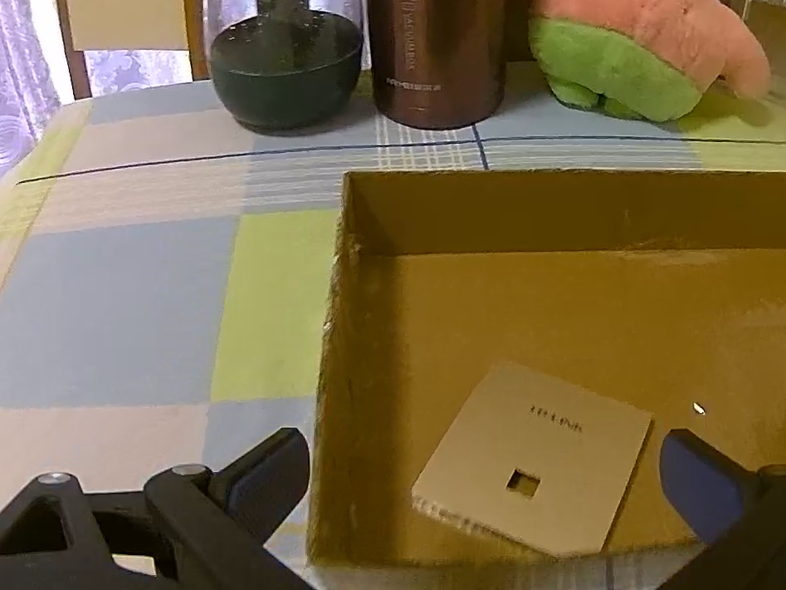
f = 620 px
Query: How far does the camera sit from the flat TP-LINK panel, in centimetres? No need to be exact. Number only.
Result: 27
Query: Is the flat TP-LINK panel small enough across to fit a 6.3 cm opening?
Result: no
